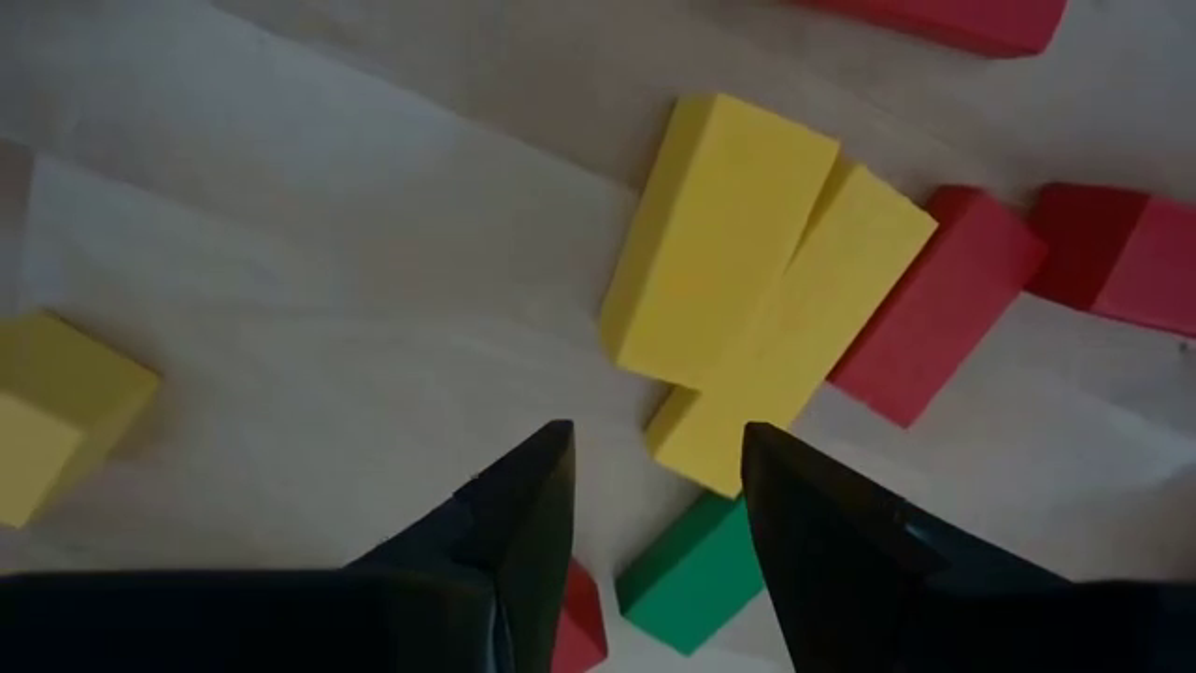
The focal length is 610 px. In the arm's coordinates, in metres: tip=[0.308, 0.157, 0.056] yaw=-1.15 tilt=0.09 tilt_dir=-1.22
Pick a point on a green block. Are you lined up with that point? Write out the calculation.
Green block: at (692, 580)
Going straight down, the gripper lands at: (638, 377)
Gap right in the image ≈ 0.019 m
Gap up in the image ≈ -0.072 m
Image right, in the arm's axes = (cos(yaw), sin(yaw)) = (cos(-1.15), sin(-1.15)) = (0.408, -0.913)
Image up, in the arm's axes = (-sin(yaw), cos(yaw)) = (0.913, 0.408)
Move = gap right × image right + gap up × image up = 0.019 × (0.408, -0.913) + (-0.072) × (0.913, 0.408) = (-0.058, -0.047) m
Goal = tip + move = (0.308, 0.157) + (-0.058, -0.047) = (0.250, 0.110) m
Distance to move = √((-0.058)² + (-0.047)²) = 0.075 m
Lined up (within 0.02 m)? 0.075 ≥ 0.02, so no
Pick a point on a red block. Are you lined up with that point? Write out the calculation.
Red block: at (974, 268)
Going straight down, the gripper lands at: (638, 377)
Gap right in the image ≈ 0.088 m
Gap up in the image ≈ 0.019 m
Image right, in the arm's axes = (cos(yaw), sin(yaw)) = (cos(-1.15), sin(-1.15)) = (0.408, -0.913)
Image up, in the arm's axes = (-sin(yaw), cos(yaw)) = (0.913, 0.408)
Move = gap right × image right + gap up × image up = 0.088 × (0.408, -0.913) + 0.019 × (0.913, 0.408) = (0.053, -0.073) m
Goal = tip + move = (0.308, 0.157) + (0.053, -0.073) = (0.361, 0.084) m
Distance to move = √(0.053² + (-0.073)²) = 0.090 m
Lined up (within 0.02 m)? 0.090 ≥ 0.02, so no
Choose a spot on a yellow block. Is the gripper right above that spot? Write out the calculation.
Yellow block: at (744, 161)
Going straight down, the gripper lands at: (638, 377)
Gap right in the image ≈ 0.020 m
Gap up in the image ≈ 0.046 m
Image right, in the arm's axes = (cos(yaw), sin(yaw)) = (cos(-1.15), sin(-1.15)) = (0.408, -0.913)
Image up, in the arm's axes = (-sin(yaw), cos(yaw)) = (0.913, 0.408)
Move = gap right × image right + gap up × image up = 0.020 × (0.408, -0.913) + 0.046 × (0.913, 0.408) = (0.050, 0.001) m
Goal = tip + move = (0.308, 0.157) + (0.050, 0.001) = (0.358, 0.158) m
Distance to move = √(0.050² + 0.001²) = 0.050 m
Lined up (within 0.02 m)? 0.050 ≥ 0.02, so no
